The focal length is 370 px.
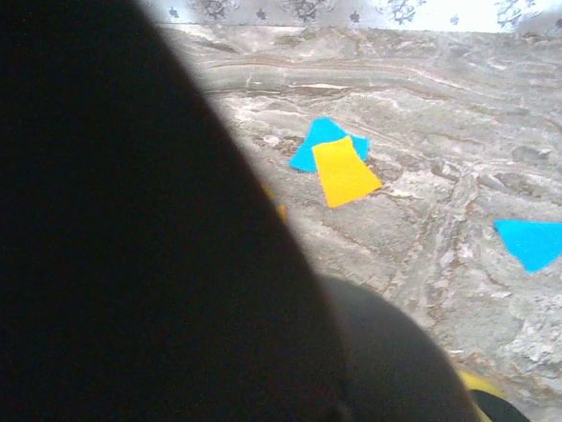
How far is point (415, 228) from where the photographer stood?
0.310m

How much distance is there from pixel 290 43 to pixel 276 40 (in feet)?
0.059

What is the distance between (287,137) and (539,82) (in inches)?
10.83

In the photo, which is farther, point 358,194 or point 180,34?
point 180,34

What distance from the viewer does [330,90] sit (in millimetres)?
403

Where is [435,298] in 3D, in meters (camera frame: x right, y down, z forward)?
(0.117, 0.066, 0.278)

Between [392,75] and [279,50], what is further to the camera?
[279,50]

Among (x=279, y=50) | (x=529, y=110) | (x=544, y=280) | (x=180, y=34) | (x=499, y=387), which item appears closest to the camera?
(x=499, y=387)

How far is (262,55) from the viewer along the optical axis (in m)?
0.443

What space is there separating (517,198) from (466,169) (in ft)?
0.161

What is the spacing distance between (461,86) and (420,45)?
0.079m

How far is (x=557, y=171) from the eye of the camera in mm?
327

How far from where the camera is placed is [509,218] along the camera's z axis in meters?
0.308

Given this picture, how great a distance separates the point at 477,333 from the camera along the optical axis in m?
0.262

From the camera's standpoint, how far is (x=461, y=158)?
0.343 metres

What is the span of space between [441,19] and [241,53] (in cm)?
24.0

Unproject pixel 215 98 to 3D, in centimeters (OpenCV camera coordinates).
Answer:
(-7.2, -12.4, 41.0)

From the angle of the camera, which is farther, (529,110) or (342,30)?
(342,30)

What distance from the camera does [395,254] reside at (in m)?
0.299

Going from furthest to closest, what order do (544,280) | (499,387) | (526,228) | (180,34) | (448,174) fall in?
(180,34) > (448,174) > (526,228) > (544,280) > (499,387)

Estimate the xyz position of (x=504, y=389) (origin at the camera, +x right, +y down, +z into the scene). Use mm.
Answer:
(148, 118, 243)

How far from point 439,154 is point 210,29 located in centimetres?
32.9

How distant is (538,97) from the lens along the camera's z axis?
0.375m
